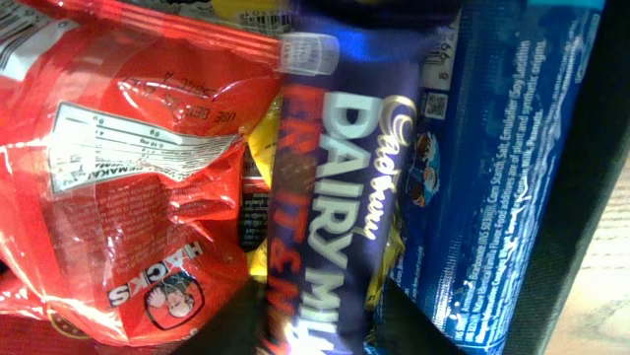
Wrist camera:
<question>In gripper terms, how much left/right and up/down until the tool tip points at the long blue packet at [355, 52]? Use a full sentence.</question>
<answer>Lining the jaws up with the long blue packet at [355, 52] requires a translation of 1 centimetre right and 7 centimetres up.</answer>
